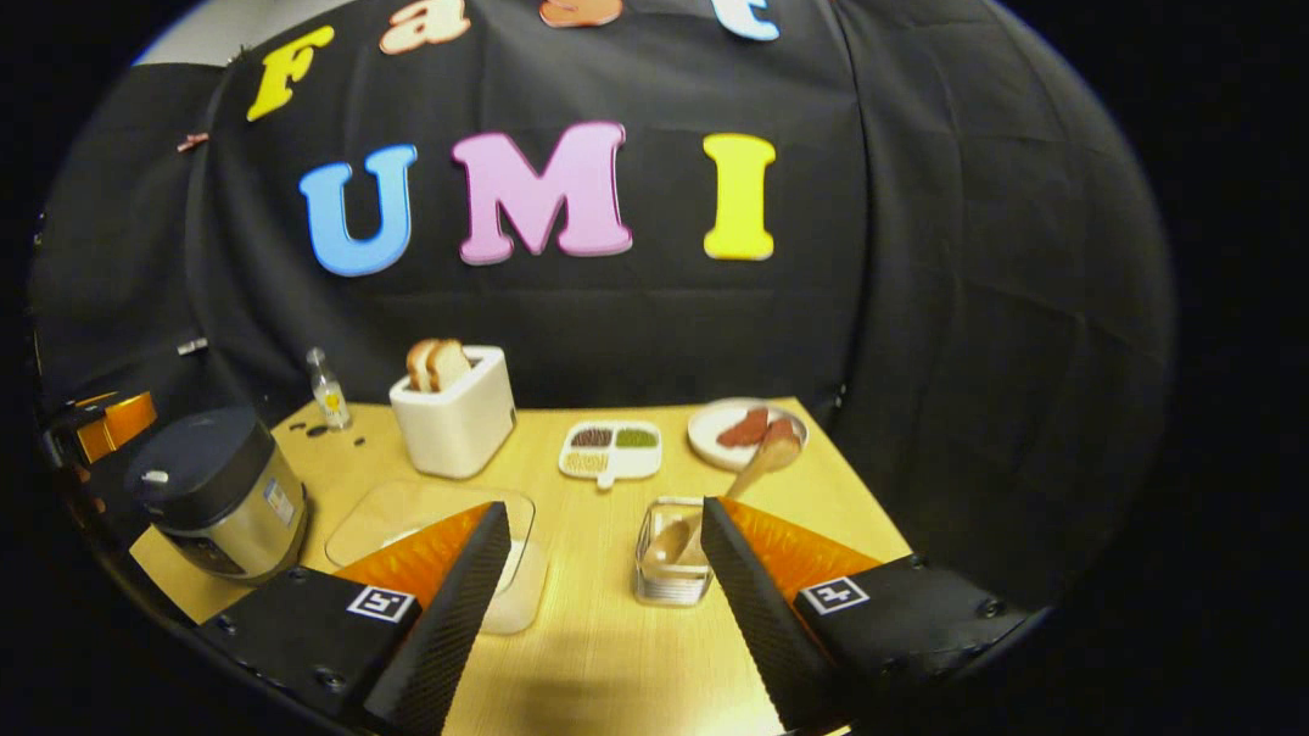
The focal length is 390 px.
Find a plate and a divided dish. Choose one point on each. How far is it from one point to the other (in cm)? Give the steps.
Plate: pixel (726, 436), depth ≈ 61.3 cm
Divided dish: pixel (610, 451), depth ≈ 60.8 cm
Offset across the image ≈ 19.6 cm
Depth offset = 61.3 - 60.8 = 0.5 cm
Total distance = √(offset across the image² + depth offset²) = √(19.6² + 0.5²) = 19.6 cm
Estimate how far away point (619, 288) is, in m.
0.799
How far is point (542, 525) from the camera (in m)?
0.458
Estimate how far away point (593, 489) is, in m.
0.529
